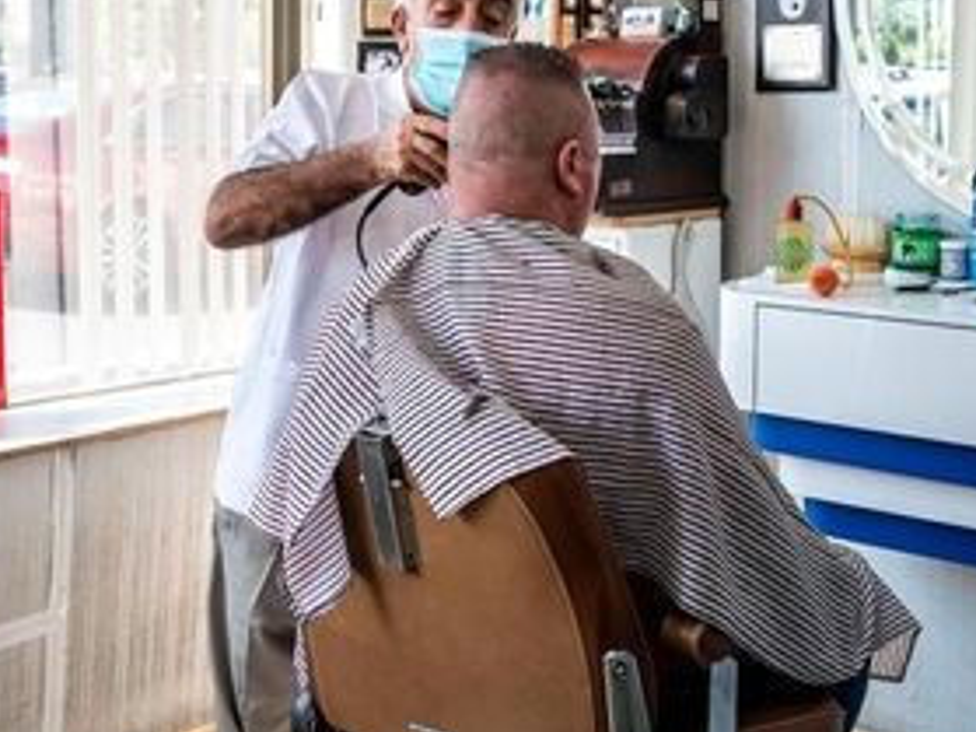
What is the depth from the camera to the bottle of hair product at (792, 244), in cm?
303.1
